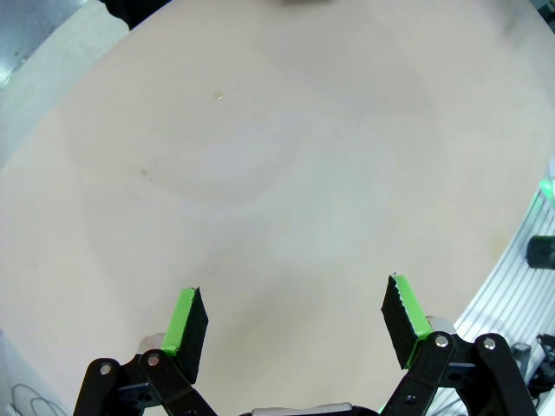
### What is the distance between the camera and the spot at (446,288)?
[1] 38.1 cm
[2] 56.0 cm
1

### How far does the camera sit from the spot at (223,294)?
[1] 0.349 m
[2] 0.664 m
1

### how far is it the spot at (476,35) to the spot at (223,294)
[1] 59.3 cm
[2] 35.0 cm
1

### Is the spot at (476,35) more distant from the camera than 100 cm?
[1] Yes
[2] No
2

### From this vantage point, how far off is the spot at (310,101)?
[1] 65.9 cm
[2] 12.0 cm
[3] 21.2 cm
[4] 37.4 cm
4

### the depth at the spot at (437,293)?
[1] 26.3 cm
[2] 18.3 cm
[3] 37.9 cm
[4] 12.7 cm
3

